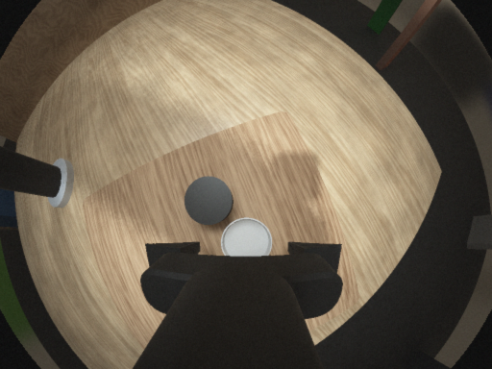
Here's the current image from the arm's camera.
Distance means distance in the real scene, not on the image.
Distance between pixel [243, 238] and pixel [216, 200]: 53 mm
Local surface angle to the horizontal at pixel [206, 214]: 0 degrees
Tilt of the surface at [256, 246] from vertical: 90 degrees
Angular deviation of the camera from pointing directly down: 10 degrees
